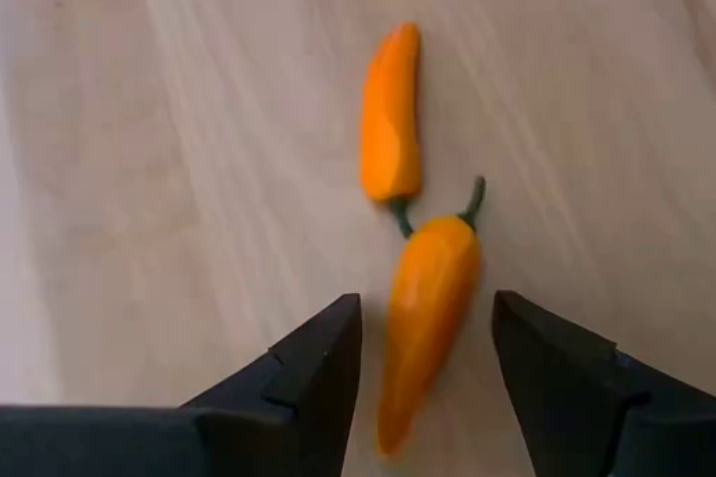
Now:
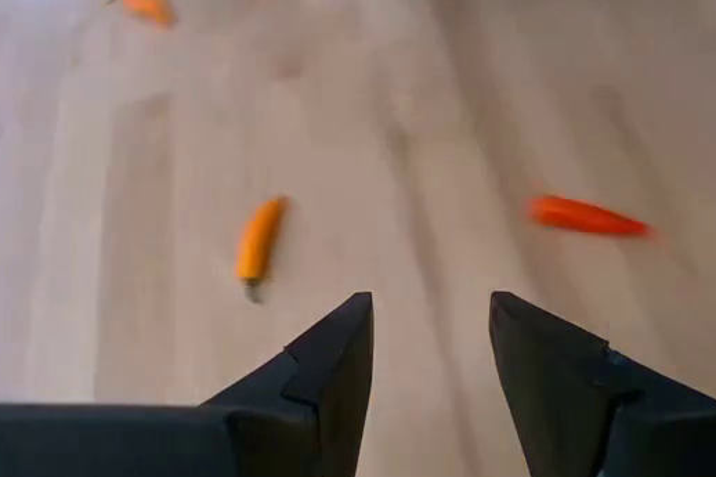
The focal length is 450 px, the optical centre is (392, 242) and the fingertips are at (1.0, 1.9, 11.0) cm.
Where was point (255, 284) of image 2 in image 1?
[406, 207]
